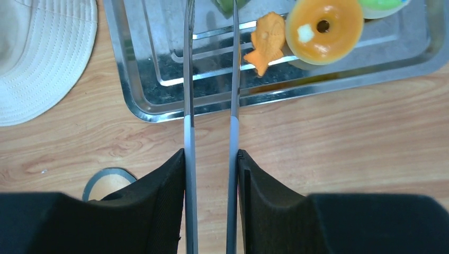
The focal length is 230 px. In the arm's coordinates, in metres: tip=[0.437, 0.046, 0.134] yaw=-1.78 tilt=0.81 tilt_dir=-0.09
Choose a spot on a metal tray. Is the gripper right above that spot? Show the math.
Metal tray: at (401, 50)
Spot straight below the gripper: (229, 135)
Offset right in the picture ≈ 0.178 m
Offset up in the picture ≈ 0.093 m
Picture right, in the arm's axes = (cos(yaw), sin(yaw)) = (cos(-1.78), sin(-1.78)) = (-0.208, -0.978)
Picture up, in the arm's axes = (-sin(yaw), cos(yaw)) = (0.978, -0.208)
Move = offset right × picture right + offset up × picture up = 0.178 × (-0.208, -0.978) + 0.093 × (0.978, -0.208) = (0.054, -0.193) m
Target = tip + move = (0.437, 0.046) + (0.054, -0.193) = (0.491, -0.147) m
Distance to move = √(0.054² + (-0.193)²) = 0.200 m
Lined up (within 0.02 m)? 0.200 ≥ 0.02, so no
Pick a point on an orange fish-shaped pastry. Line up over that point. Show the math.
Orange fish-shaped pastry: at (268, 34)
Spot straight below the gripper: (229, 135)
Offset right in the picture ≈ 0.041 m
Offset up in the picture ≈ 0.107 m
Picture right, in the arm's axes = (cos(yaw), sin(yaw)) = (cos(-1.78), sin(-1.78)) = (-0.208, -0.978)
Picture up, in the arm's axes = (-sin(yaw), cos(yaw)) = (0.978, -0.208)
Move = offset right × picture right + offset up × picture up = 0.041 × (-0.208, -0.978) + 0.107 × (0.978, -0.208) = (0.096, -0.062) m
Target = tip + move = (0.437, 0.046) + (0.096, -0.062) = (0.533, -0.016) m
Distance to move = √(0.096² + (-0.062)²) = 0.114 m
Lined up to begin with (within 0.02 m)? 0.114 ≥ 0.02, so no
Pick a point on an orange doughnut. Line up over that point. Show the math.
Orange doughnut: at (324, 21)
Spot straight below the gripper: (229, 135)
Offset right in the picture ≈ 0.092 m
Offset up in the picture ≈ 0.115 m
Picture right, in the arm's axes = (cos(yaw), sin(yaw)) = (cos(-1.78), sin(-1.78)) = (-0.208, -0.978)
Picture up, in the arm's axes = (-sin(yaw), cos(yaw)) = (0.978, -0.208)
Move = offset right × picture right + offset up × picture up = 0.092 × (-0.208, -0.978) + 0.115 × (0.978, -0.208) = (0.093, -0.114) m
Target = tip + move = (0.437, 0.046) + (0.093, -0.114) = (0.530, -0.068) m
Distance to move = √(0.093² + (-0.114)²) = 0.147 m
Lined up to begin with (within 0.02 m)? 0.147 ≥ 0.02, so no
